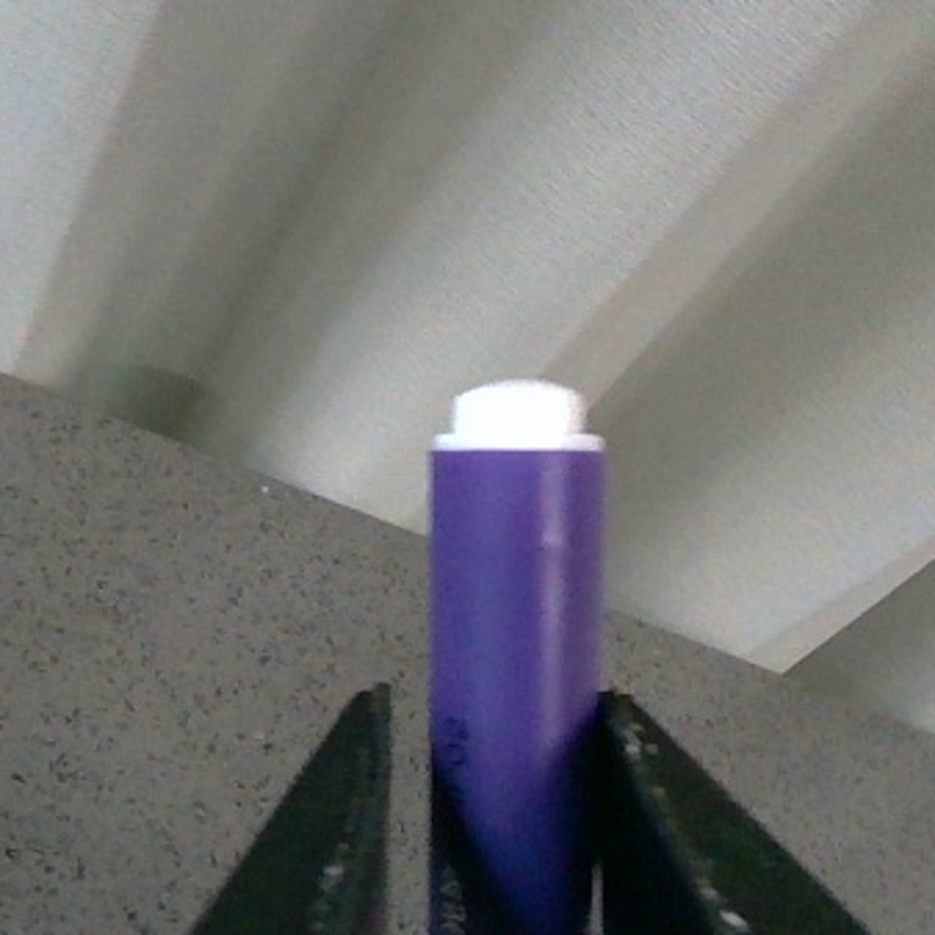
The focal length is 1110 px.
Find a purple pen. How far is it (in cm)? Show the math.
Position in the image: (521, 466)
Edges: (432, 765), (587, 767)
Apparent size = √((587 - 432)² + (767 - 765)²) = 155 px
Actual size ≈ 1.3 cm
Depth = focal length · actual size / apparent size = 1110 · 1.3 / 155 = 9.3 cm
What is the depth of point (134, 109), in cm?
27.2
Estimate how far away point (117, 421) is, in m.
0.34
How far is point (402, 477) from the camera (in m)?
0.36
